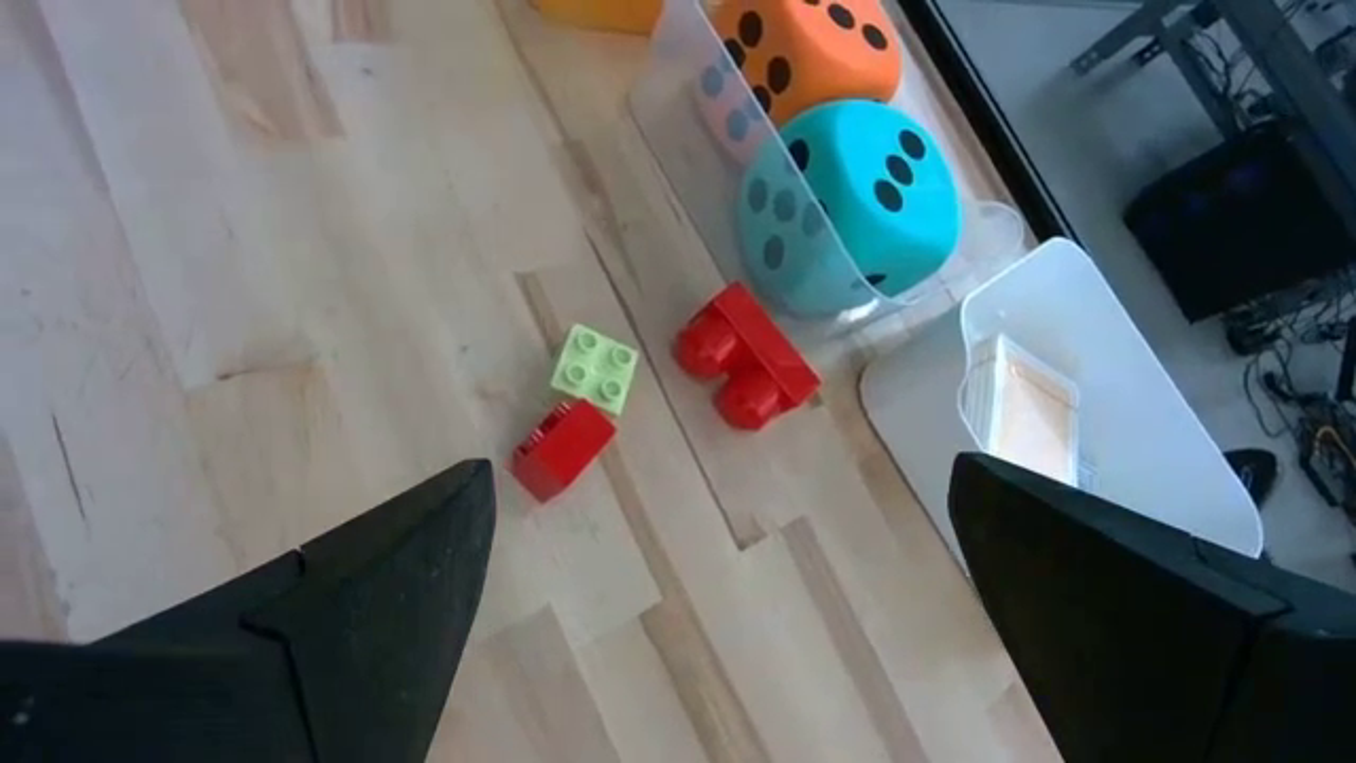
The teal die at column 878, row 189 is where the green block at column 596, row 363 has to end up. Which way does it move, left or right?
right
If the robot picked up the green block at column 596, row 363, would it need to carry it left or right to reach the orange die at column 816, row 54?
right
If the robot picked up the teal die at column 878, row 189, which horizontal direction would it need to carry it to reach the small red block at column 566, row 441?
left
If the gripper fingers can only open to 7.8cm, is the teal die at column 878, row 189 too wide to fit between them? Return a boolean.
true
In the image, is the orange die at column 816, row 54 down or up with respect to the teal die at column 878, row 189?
up
